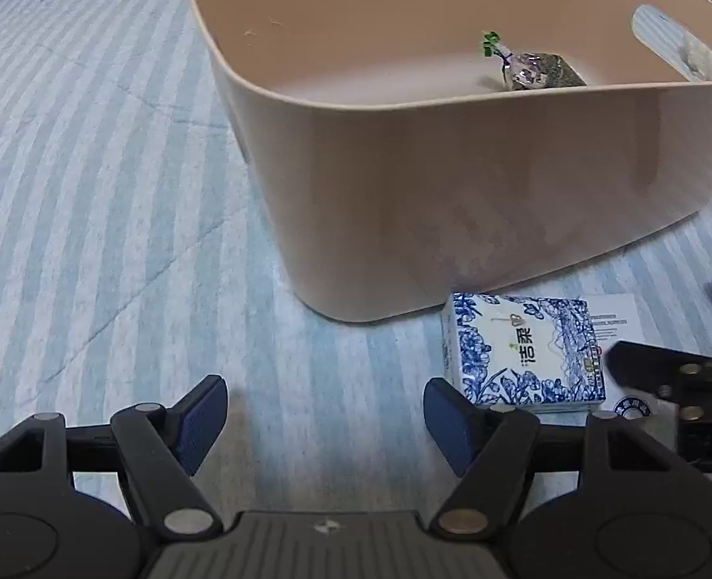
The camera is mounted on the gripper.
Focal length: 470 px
Operator: I need to know: is the blue-and-white patterned box at (524,349) over 0.08 m from the camera? If it isn't there, say 'none'.
Robot: Yep.
Operator: If you stretched a string from point (186,415) straight to point (702,379), how long would it be in m? Number only.
Robot: 0.154
Operator: Where in the image do you see a striped sheet, and how far from the camera (in m)? If it isn't there, say 'none'.
Robot: (12,177), 0.225 m
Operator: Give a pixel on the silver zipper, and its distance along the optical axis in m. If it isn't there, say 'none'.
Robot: none
Operator: Any beige plastic bin in view?
Robot: Yep.
Operator: I want to know how far point (142,323) is from the camera. Use m. Number only.
Robot: 0.185
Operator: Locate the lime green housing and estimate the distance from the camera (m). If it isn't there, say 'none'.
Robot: none
